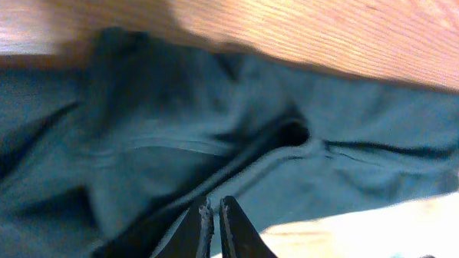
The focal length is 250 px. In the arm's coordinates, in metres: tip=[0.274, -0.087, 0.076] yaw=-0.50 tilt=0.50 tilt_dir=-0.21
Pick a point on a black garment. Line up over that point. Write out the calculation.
Black garment: pixel (182, 123)
Going straight down, the gripper lands at: (160, 141)
Gap right in the picture ≈ 0.013 m
Gap up in the picture ≈ 0.012 m
Picture right, in the arm's axes = (cos(yaw), sin(yaw)) = (cos(-0.50), sin(-0.50)) = (0.878, -0.479)
Picture up, in the arm's axes = (-sin(yaw), cos(yaw)) = (0.479, 0.878)
Move = gap right × picture right + gap up × picture up = 0.013 × (0.878, -0.479) + 0.012 × (0.479, 0.878) = (0.017, 0.004) m
New position = tip + move = (0.274, -0.087) + (0.017, 0.004) = (0.291, -0.083) m
Distance to move = √(0.017² + 0.004²) = 0.017 m
Lined up to begin with (within 0.02 m)? 0.017 < 0.02, so yes
